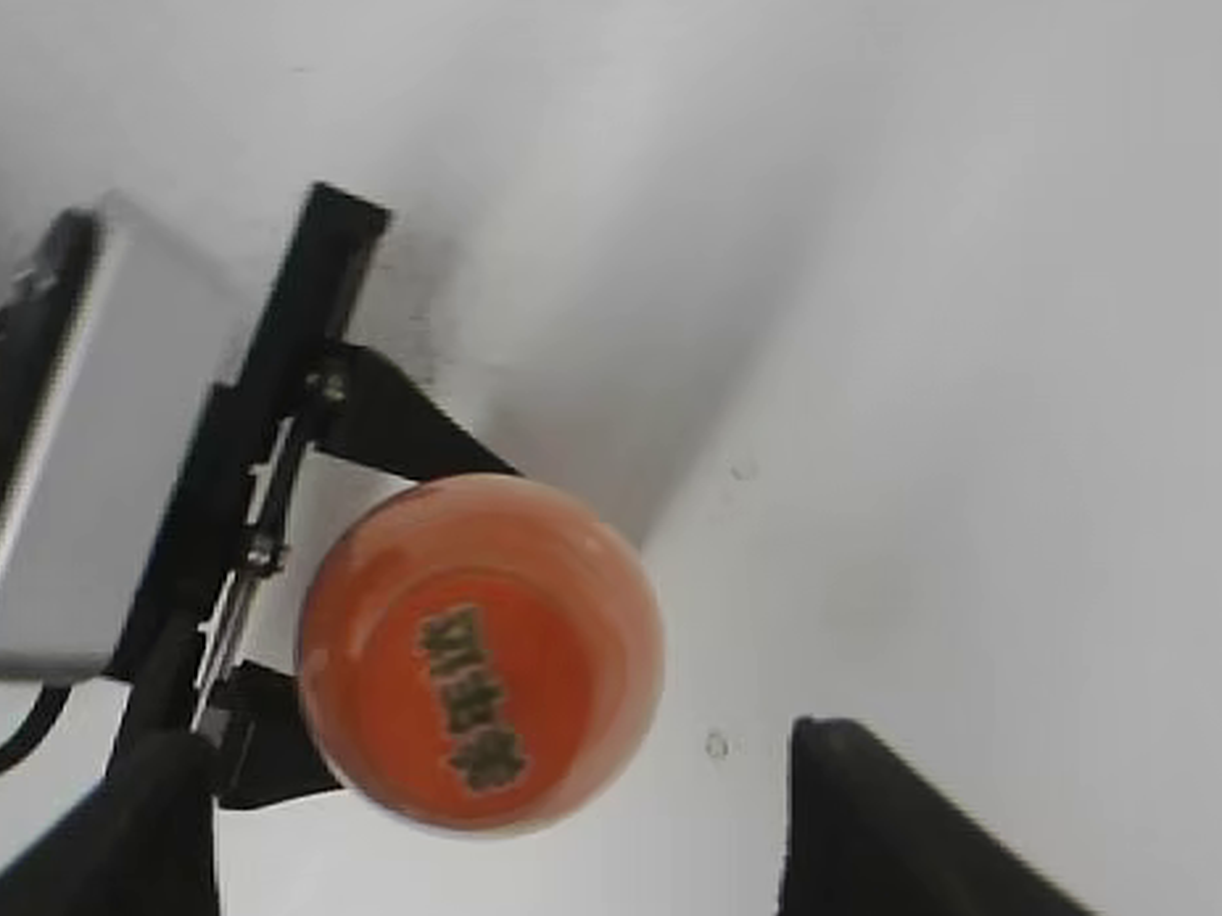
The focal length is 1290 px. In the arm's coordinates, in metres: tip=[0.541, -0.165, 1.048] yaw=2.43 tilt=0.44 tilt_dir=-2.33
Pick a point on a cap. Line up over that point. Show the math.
Cap: pixel (476, 655)
Spot straight below the gripper: (500, 791)
Offset right in the picture: about -0.002 m
Offset up in the picture: about 0.015 m
Picture right, in the arm's axes = (cos(yaw), sin(yaw)) = (cos(2.43), sin(2.43)) = (-0.757, 0.653)
Picture up, in the arm's axes = (-sin(yaw), cos(yaw)) = (-0.653, -0.757)
Move = offset right * picture right + offset up * picture up = -0.002 * (-0.757, 0.653) + 0.015 * (-0.653, -0.757) = (-0.008, -0.013) m
Goal = tip + move = (0.541, -0.165) + (-0.008, -0.013) = (0.533, -0.178) m
Distance to move = sqrt((-0.008)^2 + (-0.013)^2) = 0.015 m
Lined up before the move (within 0.02 m)? 0.015 < 0.02, so yes
